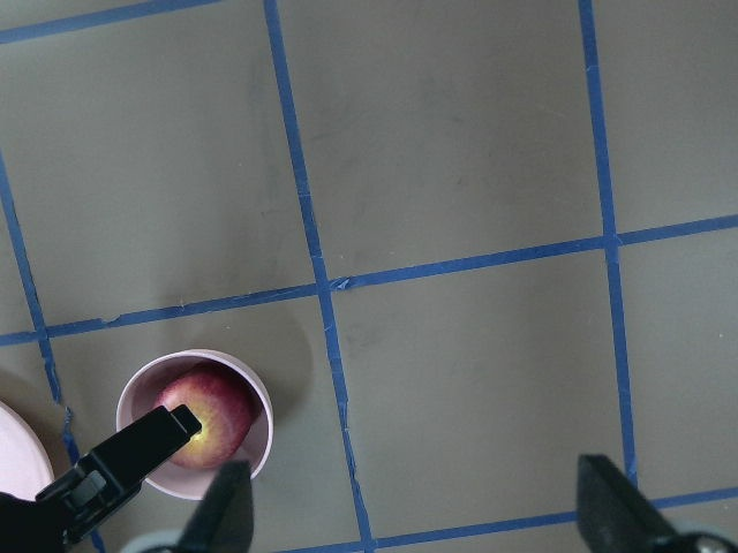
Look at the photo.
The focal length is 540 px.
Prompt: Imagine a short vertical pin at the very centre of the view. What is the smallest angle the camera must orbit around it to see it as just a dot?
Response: 10°.

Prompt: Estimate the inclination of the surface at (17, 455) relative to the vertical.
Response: 85°.

